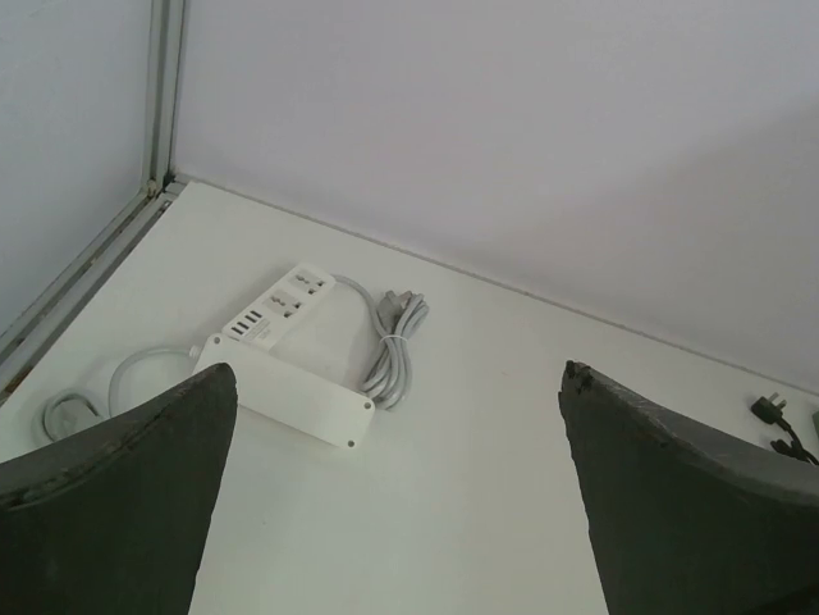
Q: to avoid bumping into the white box near (287, 391), should the gripper go left or right?
(A) left (B) right
A: B
Q: What is the camera-frame offset (left/right, up/down, forward/back) of the white box near (287, 391) relative to the white power strip near (280, 308)?
(A) left: 2 centimeters, down: 7 centimeters, back: 8 centimeters (B) right: 2 centimeters, down: 7 centimeters, back: 8 centimeters (C) right: 2 centimeters, up: 7 centimeters, back: 8 centimeters (D) left: 2 centimeters, up: 7 centimeters, back: 8 centimeters
A: B
